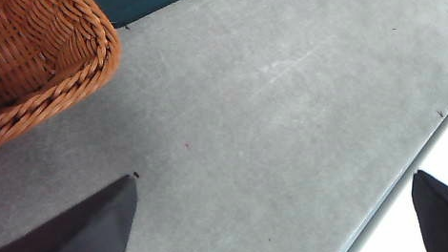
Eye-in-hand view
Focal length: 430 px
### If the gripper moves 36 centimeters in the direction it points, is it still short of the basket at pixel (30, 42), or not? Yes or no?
no

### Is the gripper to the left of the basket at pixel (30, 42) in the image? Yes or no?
no

